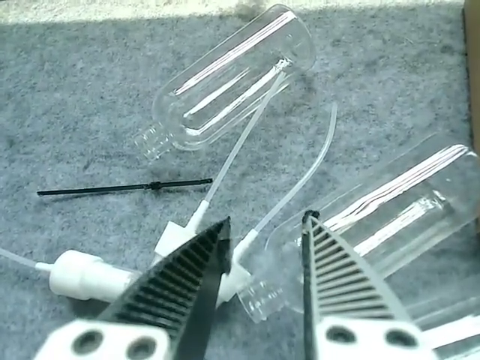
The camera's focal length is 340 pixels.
<question>Where in 3D space is the bottle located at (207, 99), relative to the camera? Use the camera axes x right, y down, z forward and give the answer in mm.</question>
<answer>(-21, -51, 218)</answer>
